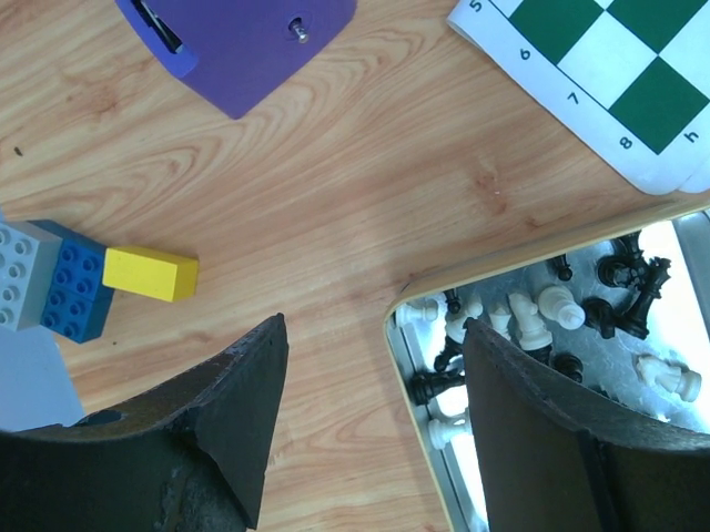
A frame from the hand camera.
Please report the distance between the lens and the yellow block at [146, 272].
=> 295 mm.
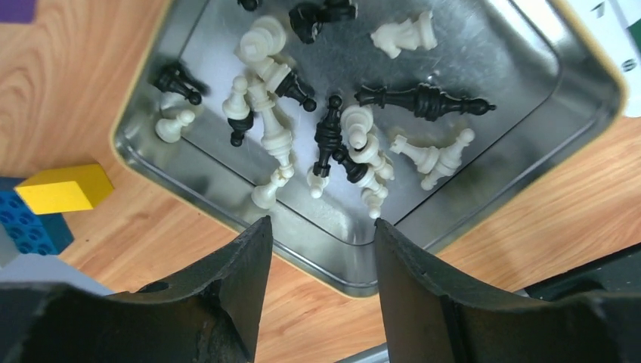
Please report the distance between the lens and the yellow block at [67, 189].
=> 225 mm.
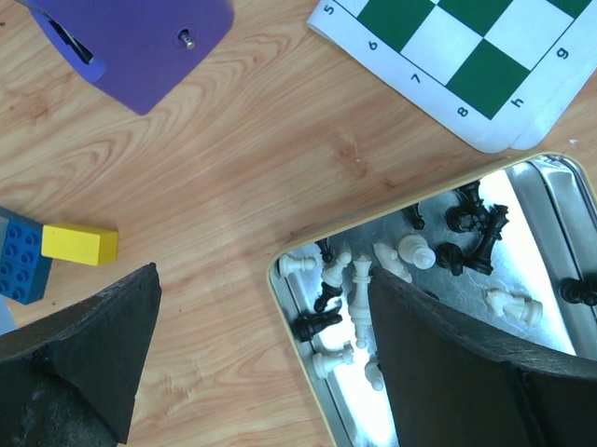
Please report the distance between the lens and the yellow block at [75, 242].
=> 305 mm.
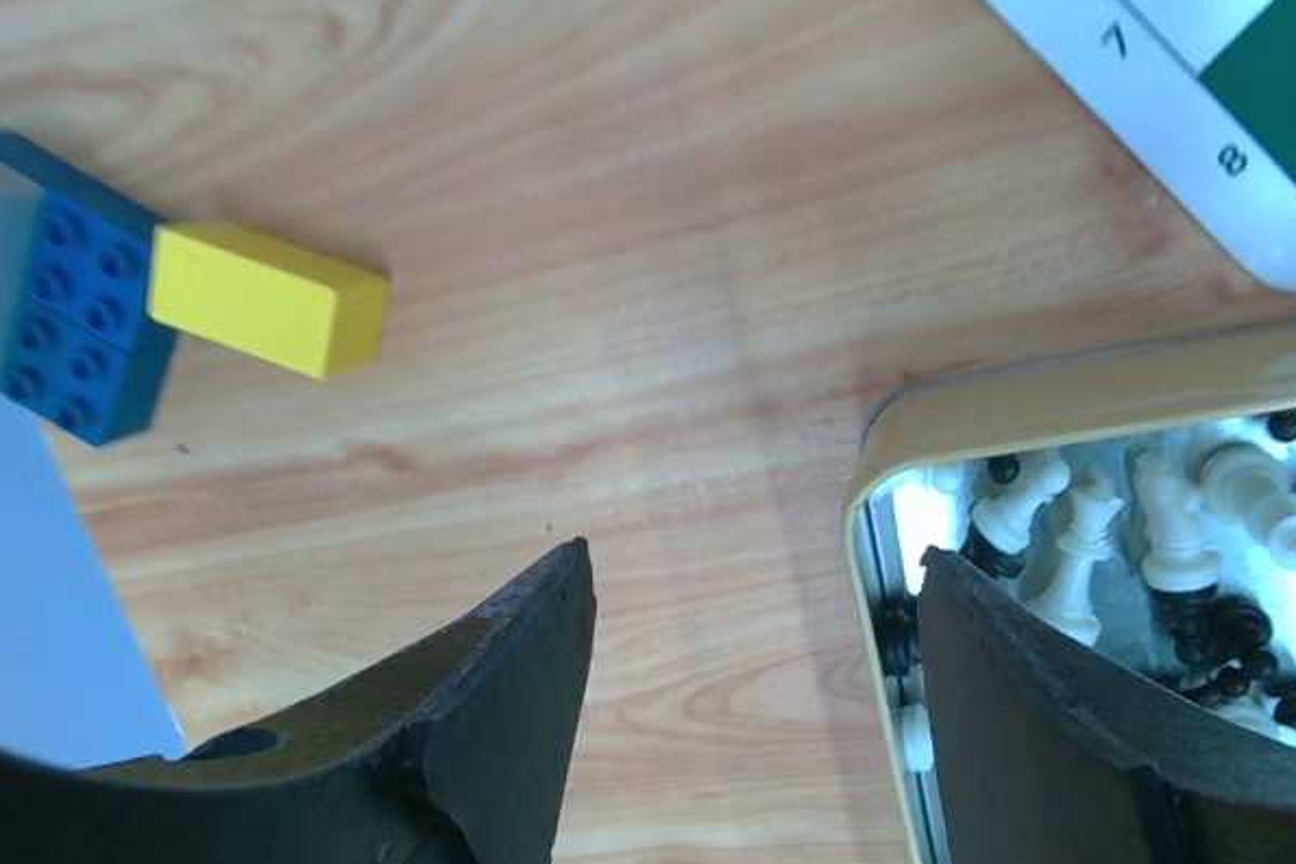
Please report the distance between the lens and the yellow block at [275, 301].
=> 234 mm.
